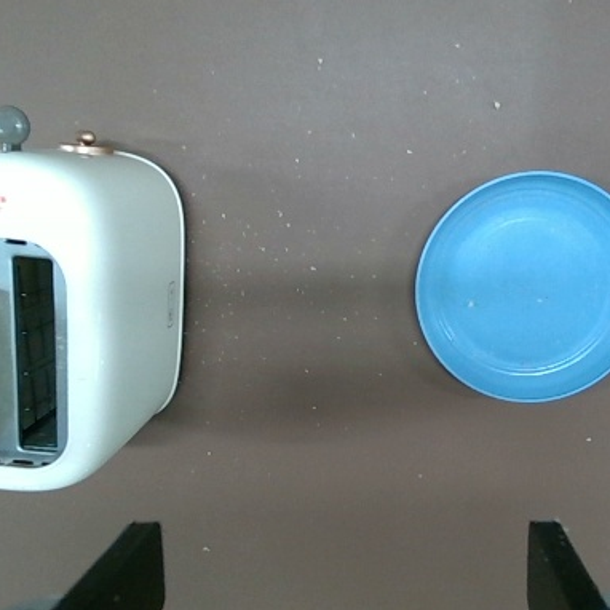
(1) Is the toaster lost if only the left half of the frame is kept?
Solution: no
(2) Suppose a hand presses on the camera-view left side of the toaster and shoves it sideways; will the toaster go away from the gripper or toward the gripper?
Solution: toward the gripper
(3) Which side edge, right or left, could the blue plate at (x=535, y=269) reach with the shorter sideways trip?
Solution: right
(4) If the robot grabbed at the view's centre and missed the blue plate at (x=535, y=269), which way should the next attempt move, left or right?
Solution: right
